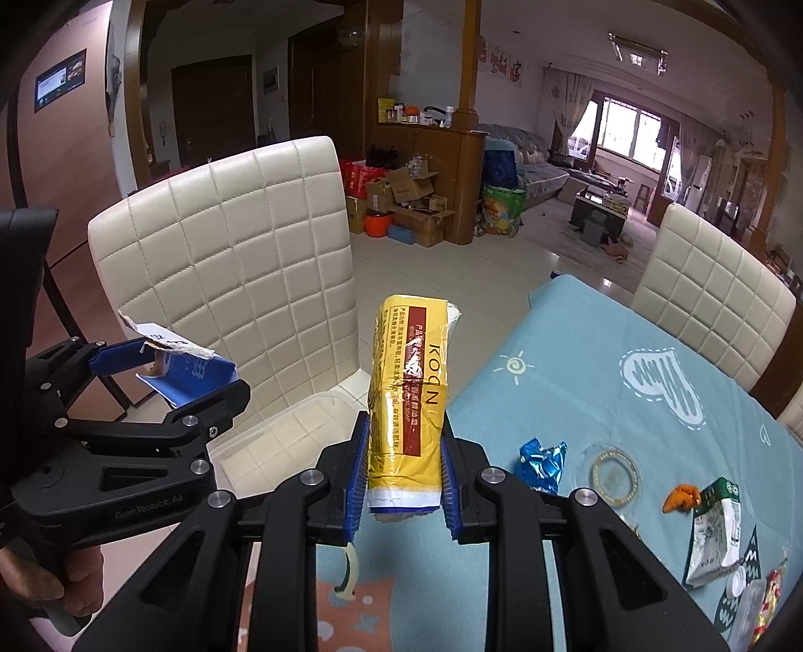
[request] How wide should I open the fingers to get around the yellow wrapper at (408, 381)?
[reply] 2.7cm.
